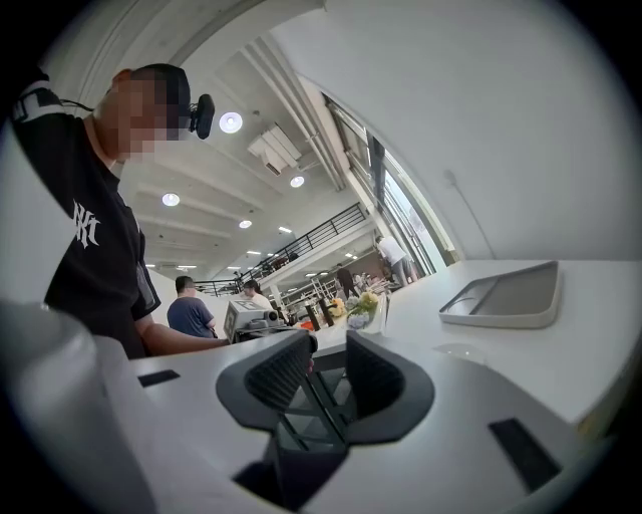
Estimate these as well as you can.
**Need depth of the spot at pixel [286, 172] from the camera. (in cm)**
~453.3 cm

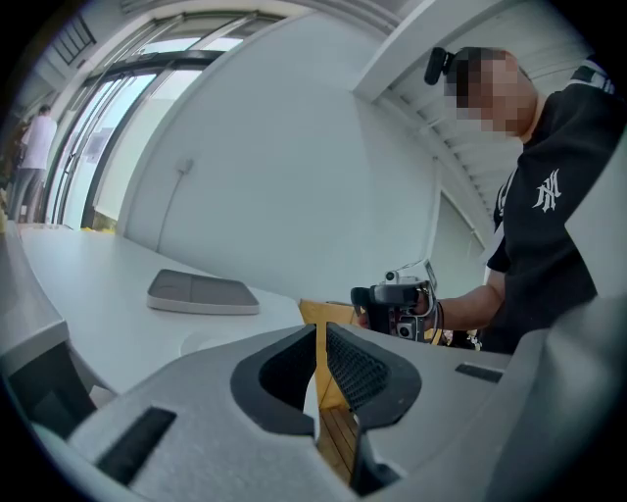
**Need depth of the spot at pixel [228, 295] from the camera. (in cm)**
~43.4 cm

